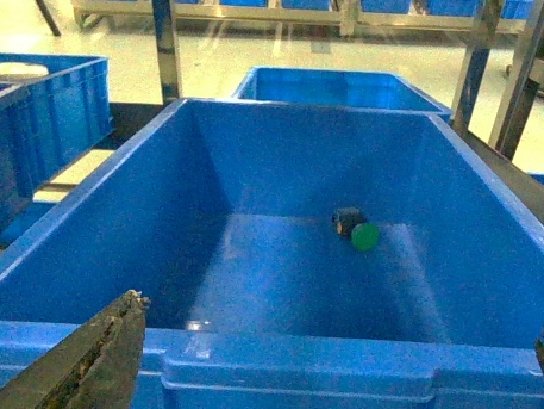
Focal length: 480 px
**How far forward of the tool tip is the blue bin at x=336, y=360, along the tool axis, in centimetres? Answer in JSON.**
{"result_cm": 7.4}

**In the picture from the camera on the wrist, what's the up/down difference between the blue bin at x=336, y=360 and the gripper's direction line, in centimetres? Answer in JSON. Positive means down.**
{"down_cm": 9.6}

